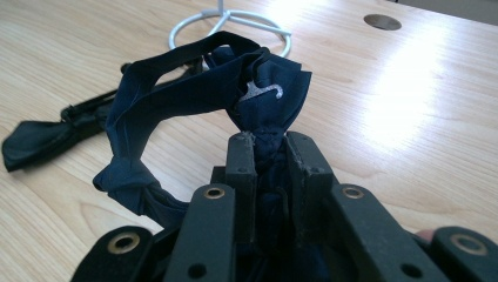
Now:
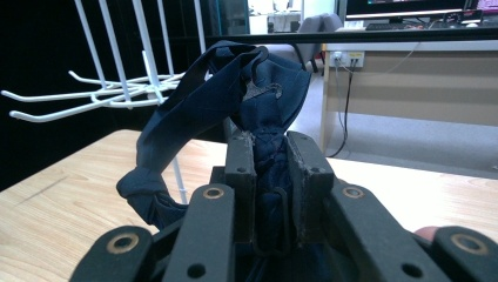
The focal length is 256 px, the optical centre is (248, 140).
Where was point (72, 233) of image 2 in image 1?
[89, 11]
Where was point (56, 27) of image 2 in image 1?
out of view
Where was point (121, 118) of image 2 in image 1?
out of view
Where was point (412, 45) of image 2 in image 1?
out of view
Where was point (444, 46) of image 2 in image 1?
out of view
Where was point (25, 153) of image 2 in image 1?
out of view
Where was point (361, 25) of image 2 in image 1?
out of view
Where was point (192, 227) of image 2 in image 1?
on the gripper
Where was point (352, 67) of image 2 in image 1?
out of view
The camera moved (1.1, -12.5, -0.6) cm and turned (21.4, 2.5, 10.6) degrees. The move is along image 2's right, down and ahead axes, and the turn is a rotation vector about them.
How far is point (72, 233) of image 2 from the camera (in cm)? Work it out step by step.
In image 1: (89, 11)
Lens distortion: small
With the camera's turn undone = (89, 11) rotated by (-21.4, -2.5, -10.6) degrees = (76, 143)
Disparity in y = 143 - 233 = -90 px
Pixels from centre = 143 - 140 = 3 px
Depth = (focal length · move down - pixels from centre · move ahead) / disparity = (256 · (-12.5) - 3 · (-0.6)) / (-90) = (-3200 - (-1.8)) / (-90) = -3198.2 / (-90) = 35.5 cm
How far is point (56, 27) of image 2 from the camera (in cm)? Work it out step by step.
In image 1: out of view, so can't triangulate
Depth ≈ 105.0 cm
